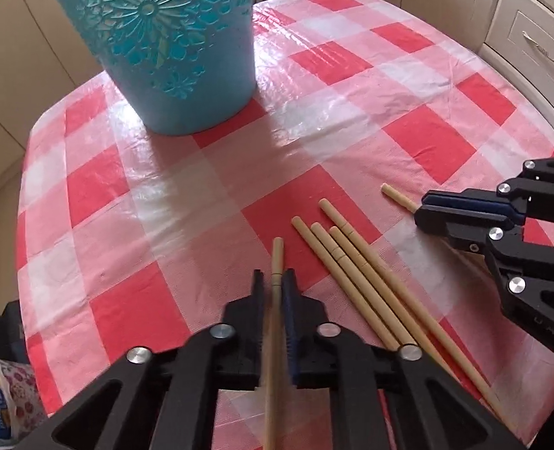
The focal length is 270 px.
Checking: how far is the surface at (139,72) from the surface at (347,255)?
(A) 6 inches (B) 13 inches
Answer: A
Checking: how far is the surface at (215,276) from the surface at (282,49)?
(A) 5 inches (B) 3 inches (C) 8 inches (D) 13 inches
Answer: C
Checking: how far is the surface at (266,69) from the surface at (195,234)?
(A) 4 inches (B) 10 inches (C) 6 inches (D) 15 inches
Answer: C
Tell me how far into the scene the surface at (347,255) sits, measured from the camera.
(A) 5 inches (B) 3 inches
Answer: A
